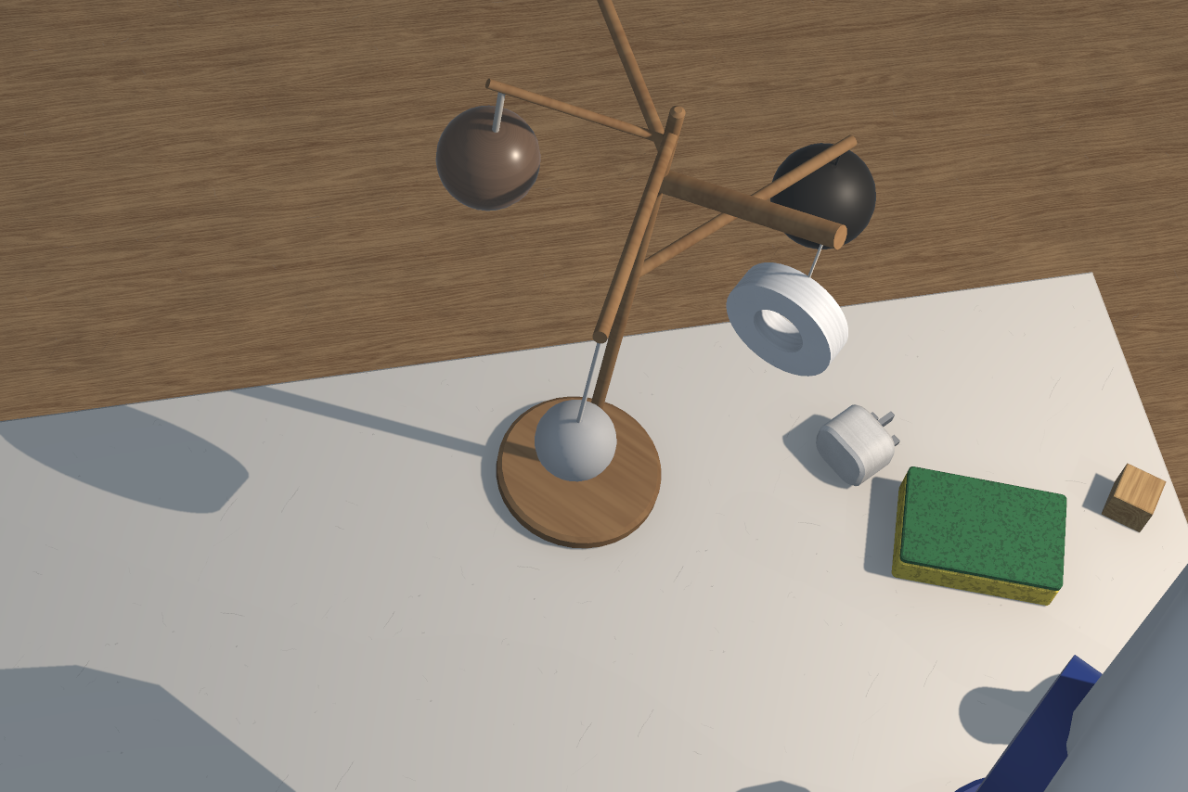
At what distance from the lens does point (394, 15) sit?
2.964 m

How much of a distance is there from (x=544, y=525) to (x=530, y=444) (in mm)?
61

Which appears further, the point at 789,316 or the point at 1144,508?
the point at 1144,508

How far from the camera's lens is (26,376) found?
266.4cm

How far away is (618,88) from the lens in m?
2.955

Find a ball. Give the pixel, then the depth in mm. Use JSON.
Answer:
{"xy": [487, 159], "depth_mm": 1324}

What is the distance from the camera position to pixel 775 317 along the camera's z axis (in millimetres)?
1400

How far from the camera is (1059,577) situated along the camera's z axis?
165.8 cm

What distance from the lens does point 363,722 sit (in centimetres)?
157.6

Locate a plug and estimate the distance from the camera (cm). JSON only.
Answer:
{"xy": [857, 444], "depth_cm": 167.9}

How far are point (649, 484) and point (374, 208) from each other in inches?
48.10

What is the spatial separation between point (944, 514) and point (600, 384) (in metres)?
0.267

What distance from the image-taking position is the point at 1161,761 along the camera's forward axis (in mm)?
1112

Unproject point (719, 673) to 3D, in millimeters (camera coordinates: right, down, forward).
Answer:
(82, 181, 1625)

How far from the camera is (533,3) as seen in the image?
9.843ft

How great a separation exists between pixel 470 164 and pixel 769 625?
0.460 m

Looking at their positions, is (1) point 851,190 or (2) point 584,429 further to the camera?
(1) point 851,190

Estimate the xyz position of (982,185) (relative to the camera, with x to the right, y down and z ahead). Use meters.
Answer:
(0.460, -0.249, 2.955)

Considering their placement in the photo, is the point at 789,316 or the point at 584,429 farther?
the point at 789,316
